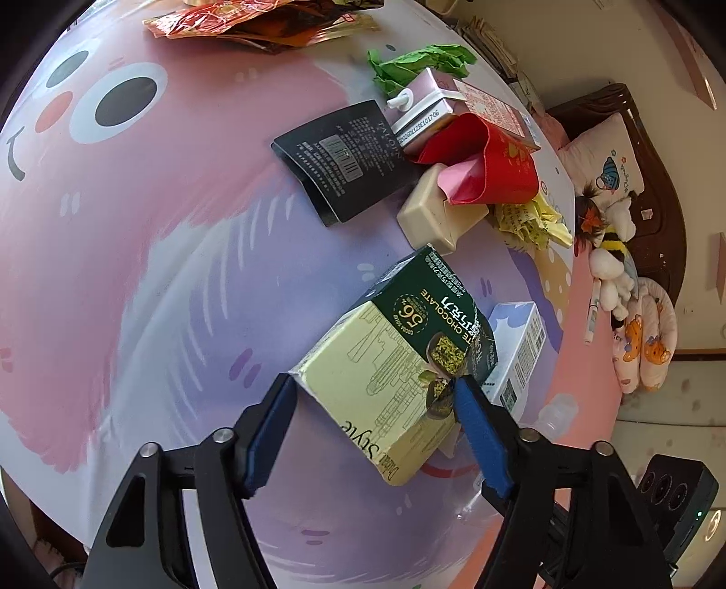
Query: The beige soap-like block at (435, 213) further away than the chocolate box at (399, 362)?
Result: yes
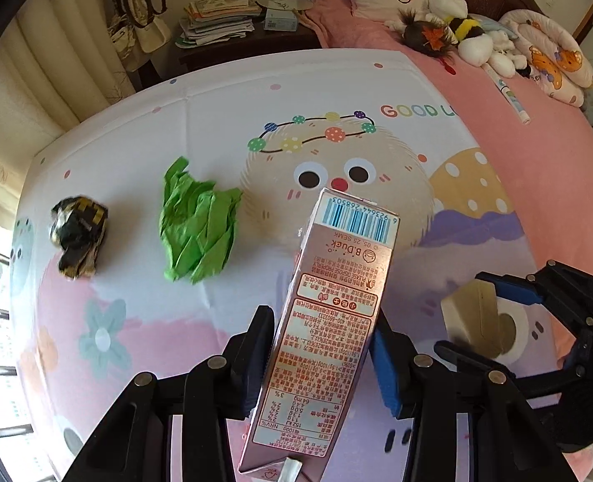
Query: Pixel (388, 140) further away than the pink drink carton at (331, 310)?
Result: yes
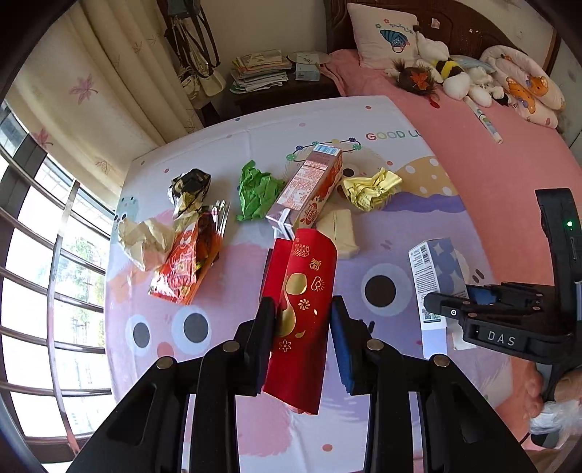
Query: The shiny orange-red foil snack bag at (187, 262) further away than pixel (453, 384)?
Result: yes
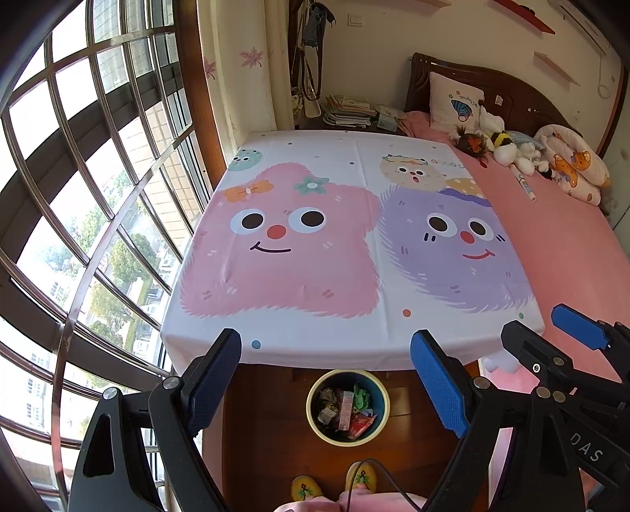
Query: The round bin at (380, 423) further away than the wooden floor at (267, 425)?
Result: no
